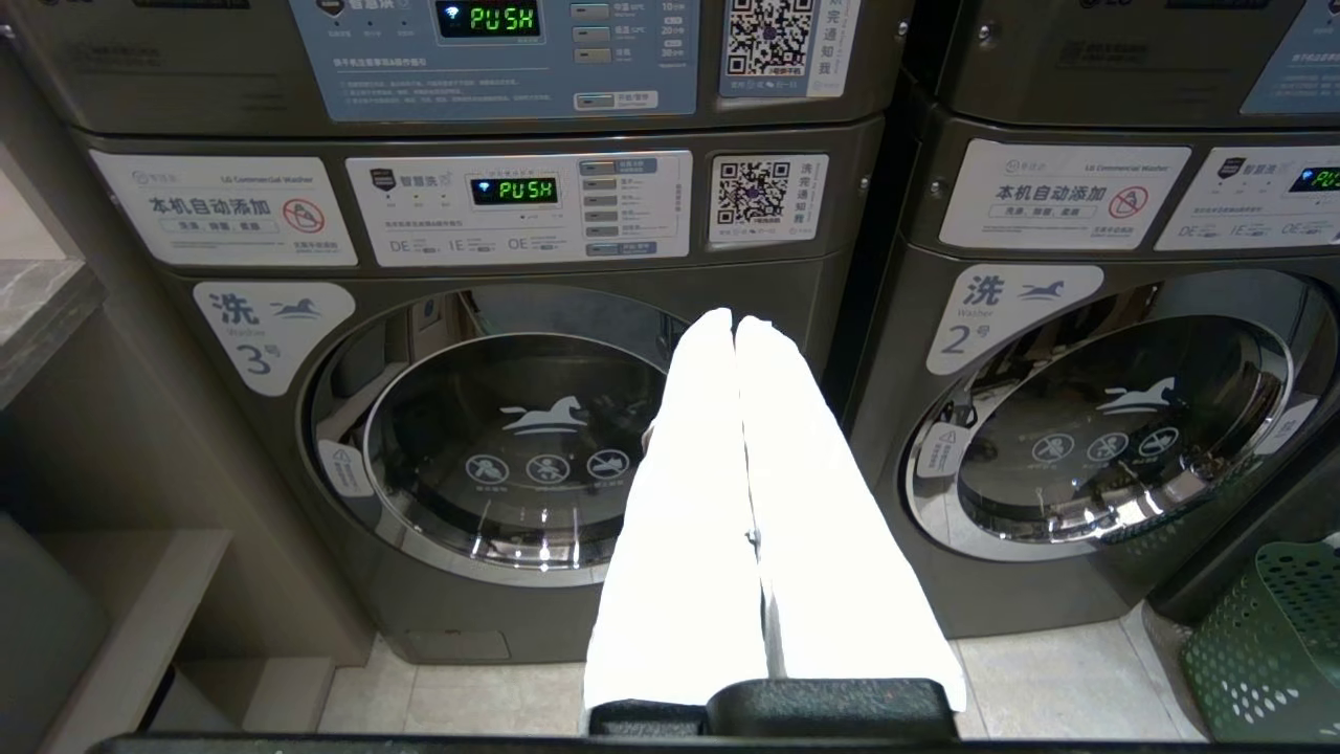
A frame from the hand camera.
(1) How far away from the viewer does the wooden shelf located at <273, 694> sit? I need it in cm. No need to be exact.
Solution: roughly 116 cm
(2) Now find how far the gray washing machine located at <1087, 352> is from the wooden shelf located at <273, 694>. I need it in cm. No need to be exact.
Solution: roughly 132 cm
